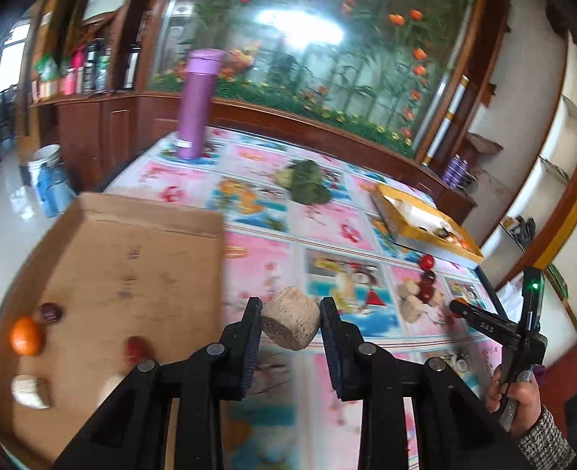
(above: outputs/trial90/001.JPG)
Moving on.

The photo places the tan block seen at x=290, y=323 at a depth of 106 millimeters.
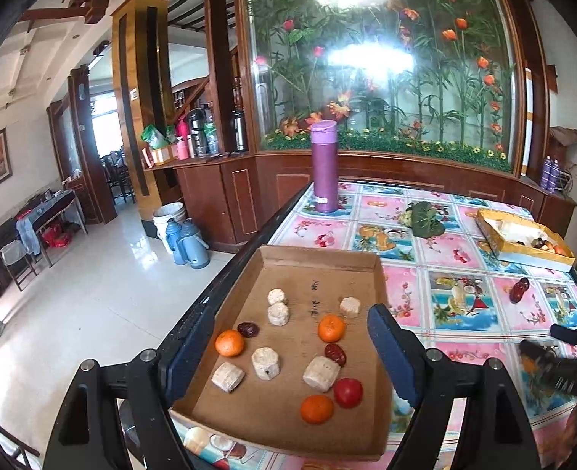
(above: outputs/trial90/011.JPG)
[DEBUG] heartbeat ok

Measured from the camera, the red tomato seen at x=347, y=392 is 186 millimeters away.
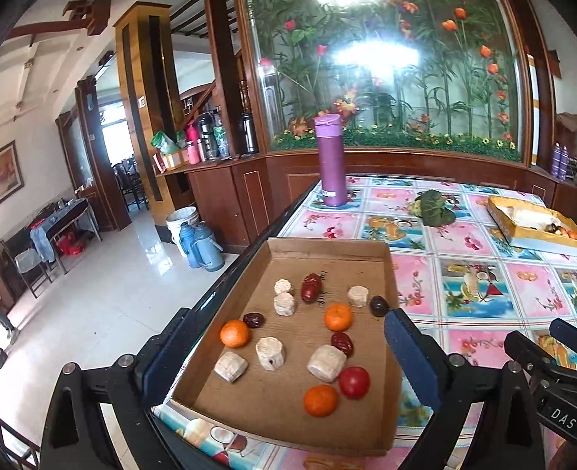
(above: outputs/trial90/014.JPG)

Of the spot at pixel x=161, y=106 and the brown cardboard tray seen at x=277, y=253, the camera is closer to the brown cardboard tray seen at x=277, y=253.
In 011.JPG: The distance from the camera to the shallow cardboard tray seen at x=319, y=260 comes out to 395 millimeters.
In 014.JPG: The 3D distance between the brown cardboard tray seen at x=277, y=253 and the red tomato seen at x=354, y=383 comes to 274 millimeters.
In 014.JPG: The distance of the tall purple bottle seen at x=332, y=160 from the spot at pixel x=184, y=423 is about 560 millimeters.
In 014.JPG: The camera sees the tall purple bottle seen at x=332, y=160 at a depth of 529 millimeters.
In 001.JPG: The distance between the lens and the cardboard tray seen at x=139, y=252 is 222 millimeters.
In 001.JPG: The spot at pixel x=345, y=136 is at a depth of 1238 millimeters.
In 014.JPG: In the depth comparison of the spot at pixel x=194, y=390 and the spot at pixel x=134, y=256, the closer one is the spot at pixel x=194, y=390.
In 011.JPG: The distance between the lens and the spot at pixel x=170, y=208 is 1854 millimeters.
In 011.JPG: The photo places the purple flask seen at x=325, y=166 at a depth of 534 millimeters.
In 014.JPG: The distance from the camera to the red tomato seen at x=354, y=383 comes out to 178 millimeters.
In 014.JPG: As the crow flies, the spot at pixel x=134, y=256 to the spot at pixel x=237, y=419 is 2579 millimeters.
